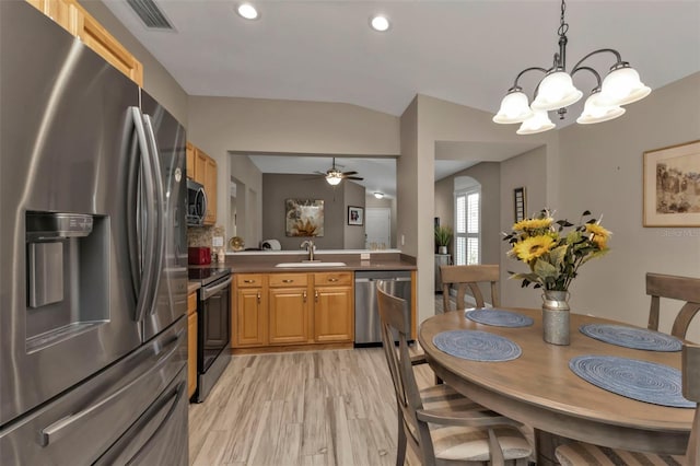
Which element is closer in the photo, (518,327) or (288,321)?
(518,327)

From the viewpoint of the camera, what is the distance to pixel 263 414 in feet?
7.18

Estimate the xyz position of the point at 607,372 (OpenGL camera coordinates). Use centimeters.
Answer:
(94, -51, -110)

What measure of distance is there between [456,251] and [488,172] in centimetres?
189

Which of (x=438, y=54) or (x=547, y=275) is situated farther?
(x=438, y=54)

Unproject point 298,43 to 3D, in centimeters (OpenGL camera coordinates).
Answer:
(-45, 165, -264)

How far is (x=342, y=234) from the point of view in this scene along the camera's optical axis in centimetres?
812

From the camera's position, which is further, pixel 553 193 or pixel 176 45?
pixel 553 193

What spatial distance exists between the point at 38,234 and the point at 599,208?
3.85 metres

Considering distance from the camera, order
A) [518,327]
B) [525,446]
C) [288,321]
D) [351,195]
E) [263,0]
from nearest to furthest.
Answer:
[525,446]
[518,327]
[263,0]
[288,321]
[351,195]

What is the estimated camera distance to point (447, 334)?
1.52 metres

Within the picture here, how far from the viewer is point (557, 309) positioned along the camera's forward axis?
4.50ft

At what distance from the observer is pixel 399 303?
3.84 feet

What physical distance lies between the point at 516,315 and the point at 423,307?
5.13 feet

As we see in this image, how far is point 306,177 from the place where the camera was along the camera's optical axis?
25.7 feet

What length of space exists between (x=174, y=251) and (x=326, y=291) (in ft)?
6.90

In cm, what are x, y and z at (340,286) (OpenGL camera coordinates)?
(-10, -58, -330)

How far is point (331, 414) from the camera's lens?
2.18m

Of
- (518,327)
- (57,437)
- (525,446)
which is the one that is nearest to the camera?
(57,437)

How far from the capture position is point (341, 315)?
3309 mm

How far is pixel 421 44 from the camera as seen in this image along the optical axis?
8.32 feet

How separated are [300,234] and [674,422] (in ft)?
23.7

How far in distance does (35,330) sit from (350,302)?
2.75m
